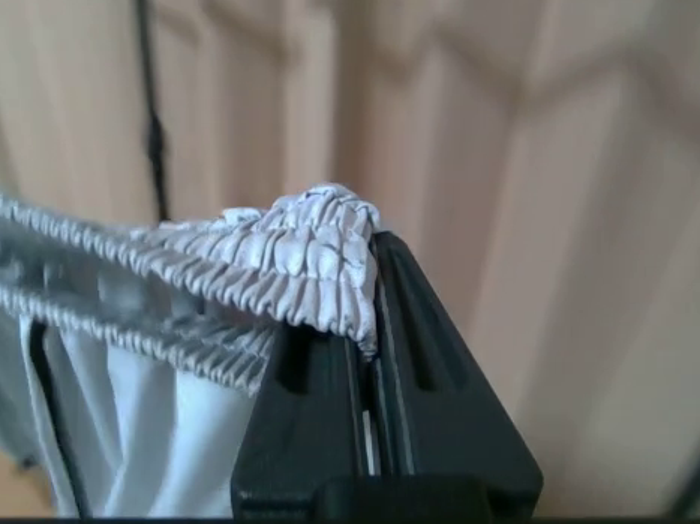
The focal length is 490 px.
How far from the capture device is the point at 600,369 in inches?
24.71

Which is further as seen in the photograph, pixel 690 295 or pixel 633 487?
pixel 633 487

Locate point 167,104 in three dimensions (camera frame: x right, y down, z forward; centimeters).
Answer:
(-29.6, -25.6, 76.9)

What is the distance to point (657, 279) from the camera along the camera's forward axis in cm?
54.6

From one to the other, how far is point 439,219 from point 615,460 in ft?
1.319

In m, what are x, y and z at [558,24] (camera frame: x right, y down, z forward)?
(0.194, -0.222, 0.463)

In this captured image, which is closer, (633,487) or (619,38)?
(619,38)

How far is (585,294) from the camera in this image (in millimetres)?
598

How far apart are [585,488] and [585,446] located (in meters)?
0.080

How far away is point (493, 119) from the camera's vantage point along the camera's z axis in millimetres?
532

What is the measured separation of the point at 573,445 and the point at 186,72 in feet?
2.616

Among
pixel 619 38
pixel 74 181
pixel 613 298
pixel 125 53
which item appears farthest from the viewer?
pixel 74 181

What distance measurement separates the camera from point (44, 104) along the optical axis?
0.912 metres

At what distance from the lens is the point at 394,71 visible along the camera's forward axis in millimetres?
579

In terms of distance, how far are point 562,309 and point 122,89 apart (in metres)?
0.749

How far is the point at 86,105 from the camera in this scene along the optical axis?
84.2 centimetres

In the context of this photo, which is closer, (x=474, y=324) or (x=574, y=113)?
(x=574, y=113)

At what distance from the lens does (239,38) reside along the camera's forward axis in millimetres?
665

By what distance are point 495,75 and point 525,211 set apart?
155 mm

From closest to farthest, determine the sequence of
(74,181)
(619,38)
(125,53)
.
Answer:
(619,38) → (125,53) → (74,181)

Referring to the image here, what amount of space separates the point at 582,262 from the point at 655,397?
0.188m

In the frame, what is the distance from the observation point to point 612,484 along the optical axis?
2.268 feet

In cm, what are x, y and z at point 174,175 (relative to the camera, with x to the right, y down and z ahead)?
(-30.8, -15.1, 83.8)
